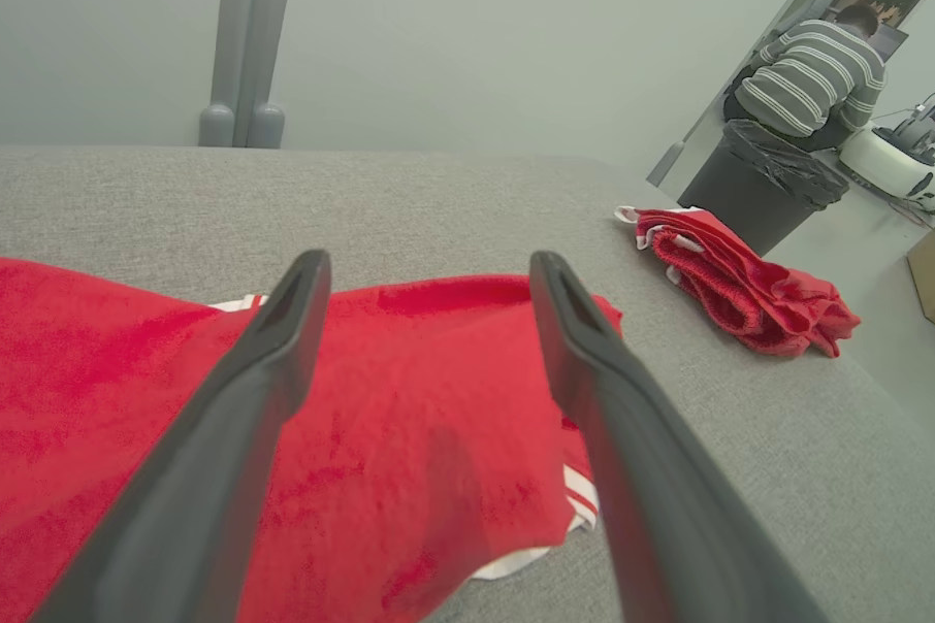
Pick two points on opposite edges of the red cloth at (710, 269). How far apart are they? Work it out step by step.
Actual span ≈ 20.2 cm
Endpoints: (616, 214), (836, 342)
Span in the image = √((836 − 616)² + (342 − 214)²) = 255 px
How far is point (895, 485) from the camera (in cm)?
32.3
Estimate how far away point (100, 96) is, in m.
0.539
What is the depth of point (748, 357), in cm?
36.1
